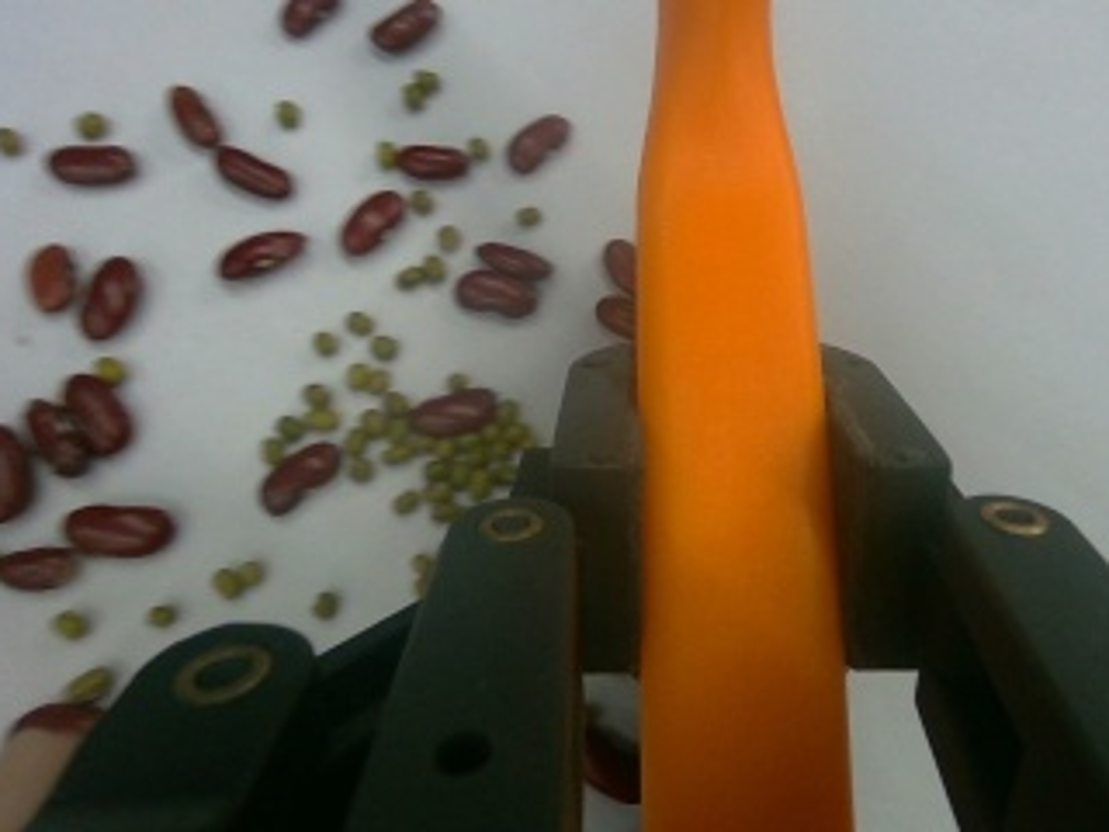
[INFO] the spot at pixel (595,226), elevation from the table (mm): 0
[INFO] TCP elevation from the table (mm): 39
